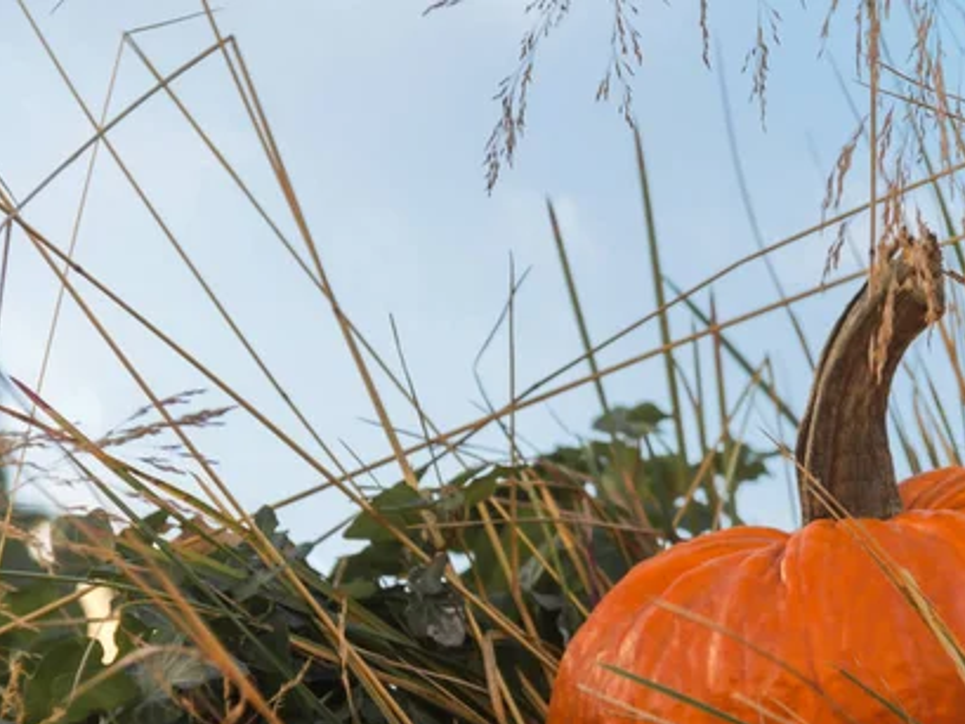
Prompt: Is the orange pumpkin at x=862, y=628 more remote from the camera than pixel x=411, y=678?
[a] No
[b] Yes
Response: a

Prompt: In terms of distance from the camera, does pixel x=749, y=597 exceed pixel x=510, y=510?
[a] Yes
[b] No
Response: b

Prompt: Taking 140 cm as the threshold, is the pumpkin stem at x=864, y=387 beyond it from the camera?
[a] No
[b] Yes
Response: a

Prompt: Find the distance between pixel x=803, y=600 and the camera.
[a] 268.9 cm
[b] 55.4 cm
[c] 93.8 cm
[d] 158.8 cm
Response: c

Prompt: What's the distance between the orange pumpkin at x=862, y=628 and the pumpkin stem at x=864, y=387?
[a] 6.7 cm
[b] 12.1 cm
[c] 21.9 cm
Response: b

